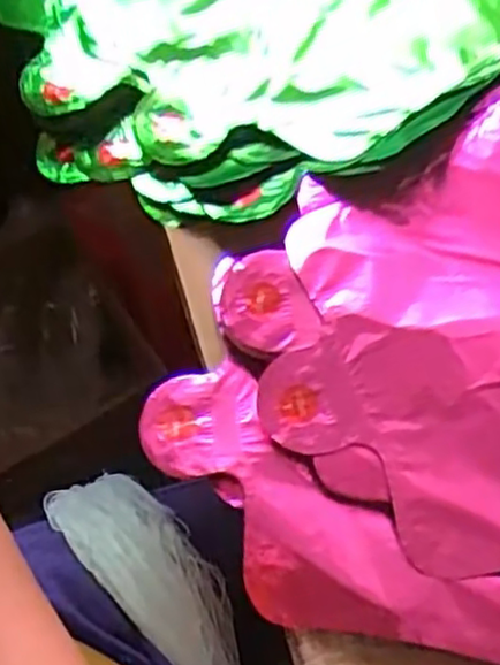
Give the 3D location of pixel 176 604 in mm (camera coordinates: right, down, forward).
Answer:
(-43, 161, 458)

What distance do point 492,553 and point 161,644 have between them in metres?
0.237

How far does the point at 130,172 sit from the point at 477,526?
223 mm

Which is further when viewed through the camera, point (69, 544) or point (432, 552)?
point (69, 544)

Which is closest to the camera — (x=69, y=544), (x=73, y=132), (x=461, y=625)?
(x=461, y=625)

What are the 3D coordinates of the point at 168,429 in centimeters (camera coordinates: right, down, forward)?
(-3.2, 3.9, 31.6)

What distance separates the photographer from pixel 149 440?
312 millimetres

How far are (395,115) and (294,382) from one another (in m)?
0.146

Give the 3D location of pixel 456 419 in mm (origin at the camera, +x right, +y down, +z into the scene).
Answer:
(81, 34, 309)

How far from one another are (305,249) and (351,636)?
0.524 feet

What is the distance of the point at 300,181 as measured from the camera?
1.200 feet

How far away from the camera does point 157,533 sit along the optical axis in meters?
0.476

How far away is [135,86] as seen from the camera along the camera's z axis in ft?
1.316

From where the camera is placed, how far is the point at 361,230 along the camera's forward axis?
354mm

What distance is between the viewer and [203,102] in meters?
0.392

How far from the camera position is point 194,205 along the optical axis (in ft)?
1.219

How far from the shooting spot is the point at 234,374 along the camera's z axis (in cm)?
32.9

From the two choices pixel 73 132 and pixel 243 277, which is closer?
pixel 243 277

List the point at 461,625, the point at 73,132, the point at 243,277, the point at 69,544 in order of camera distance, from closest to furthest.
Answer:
the point at 461,625 → the point at 243,277 → the point at 73,132 → the point at 69,544

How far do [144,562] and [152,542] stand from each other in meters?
0.013

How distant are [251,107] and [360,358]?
0.139m

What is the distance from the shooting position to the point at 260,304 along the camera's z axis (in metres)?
0.336

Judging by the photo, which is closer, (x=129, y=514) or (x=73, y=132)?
(x=73, y=132)
